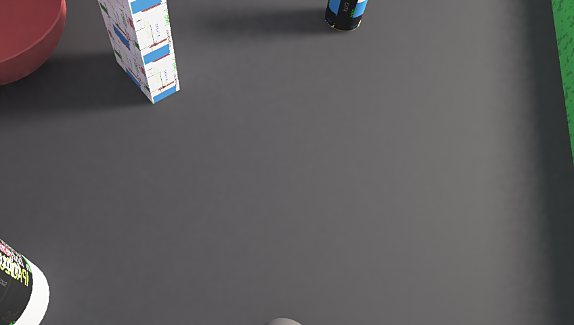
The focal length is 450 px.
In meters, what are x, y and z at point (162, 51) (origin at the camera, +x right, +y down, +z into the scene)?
(-0.138, -0.122, 0.494)

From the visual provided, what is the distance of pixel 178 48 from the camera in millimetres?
599

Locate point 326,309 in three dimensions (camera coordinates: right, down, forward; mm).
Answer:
(40, 147, 449)

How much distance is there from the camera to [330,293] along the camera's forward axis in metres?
0.457

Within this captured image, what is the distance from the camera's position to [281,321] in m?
0.394

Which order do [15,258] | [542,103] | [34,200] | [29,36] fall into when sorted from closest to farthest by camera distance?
[15,258] → [34,200] → [29,36] → [542,103]

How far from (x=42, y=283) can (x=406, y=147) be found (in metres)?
0.424

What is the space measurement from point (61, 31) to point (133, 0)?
160 millimetres

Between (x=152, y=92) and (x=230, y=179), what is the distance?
0.143m

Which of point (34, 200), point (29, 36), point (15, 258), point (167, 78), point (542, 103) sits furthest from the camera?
point (542, 103)

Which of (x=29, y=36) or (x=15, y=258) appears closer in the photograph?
(x=15, y=258)

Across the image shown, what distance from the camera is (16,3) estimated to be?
22.82 inches

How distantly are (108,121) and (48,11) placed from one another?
0.176 metres

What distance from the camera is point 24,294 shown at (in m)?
0.376

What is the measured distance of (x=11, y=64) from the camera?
0.473 meters

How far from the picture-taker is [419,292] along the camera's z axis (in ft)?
1.535

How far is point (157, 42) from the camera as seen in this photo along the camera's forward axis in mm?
479

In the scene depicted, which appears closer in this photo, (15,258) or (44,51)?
(15,258)

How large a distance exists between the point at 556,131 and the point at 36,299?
63.9cm

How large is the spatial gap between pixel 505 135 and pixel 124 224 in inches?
18.97

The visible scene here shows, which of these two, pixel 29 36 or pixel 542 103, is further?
pixel 542 103

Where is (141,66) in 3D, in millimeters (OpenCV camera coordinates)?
(-164, -107, 501)

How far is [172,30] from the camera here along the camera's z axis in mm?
615
